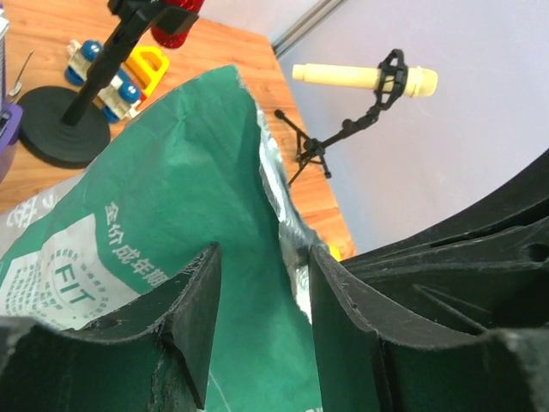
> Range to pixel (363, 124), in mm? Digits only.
690
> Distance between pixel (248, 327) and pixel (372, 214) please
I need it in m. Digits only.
0.745
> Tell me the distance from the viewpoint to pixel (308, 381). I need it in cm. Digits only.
16.2
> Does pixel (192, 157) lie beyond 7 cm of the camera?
yes
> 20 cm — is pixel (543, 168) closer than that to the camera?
yes
